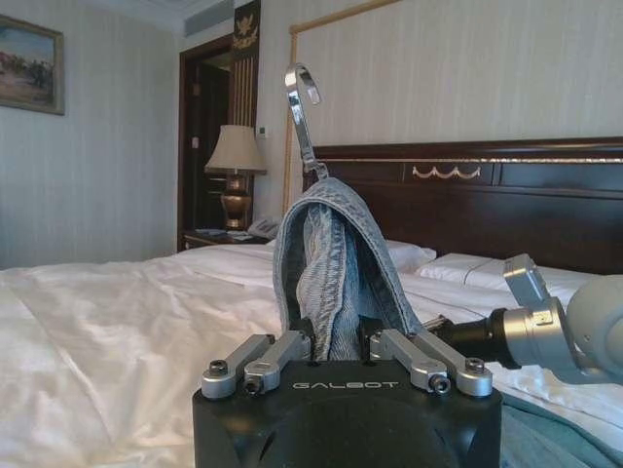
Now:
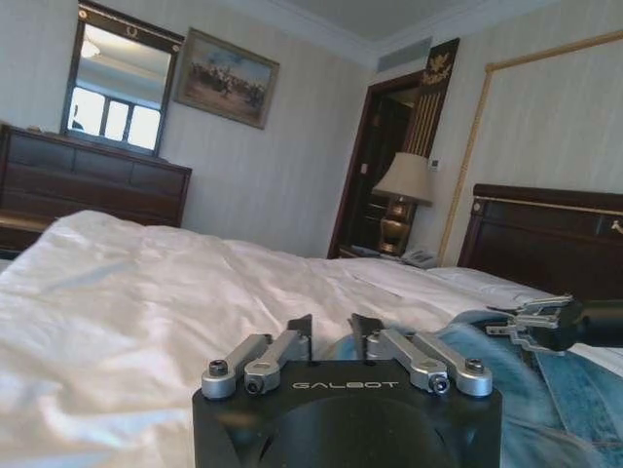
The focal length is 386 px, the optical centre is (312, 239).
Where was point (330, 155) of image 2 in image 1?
[154, 133]
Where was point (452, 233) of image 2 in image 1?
[290, 197]
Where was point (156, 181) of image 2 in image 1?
out of view
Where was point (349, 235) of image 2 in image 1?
[195, 217]
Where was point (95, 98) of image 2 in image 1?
out of view
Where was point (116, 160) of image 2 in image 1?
out of view
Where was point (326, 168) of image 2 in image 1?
[153, 148]
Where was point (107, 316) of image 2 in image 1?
out of view
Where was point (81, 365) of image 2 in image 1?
out of view
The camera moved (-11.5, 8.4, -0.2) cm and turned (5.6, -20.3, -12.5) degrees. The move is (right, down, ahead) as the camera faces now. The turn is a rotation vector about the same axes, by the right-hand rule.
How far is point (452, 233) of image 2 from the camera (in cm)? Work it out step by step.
Match in image 1: (290, 197)
Lens distortion: small
Without the rotation = (290, 197) rotated by (-5.6, 20.3, 12.5) degrees = (435, 245)
Shift in x = 435 - 452 = -17 px
Pixels from centre = 435 - 312 = 123 px
Depth = (focal length · move right - pixels from centre · move ahead) / shift = (386 · (-11.5) - 123 · (-0.2)) / (-17) = (-4439 - (-24.6)) / (-17) = -4414.4 / (-17) = 259.7 cm
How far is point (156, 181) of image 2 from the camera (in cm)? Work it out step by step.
Match in image 1: out of view, so can't triangulate
Depth ≈ 276.3 cm
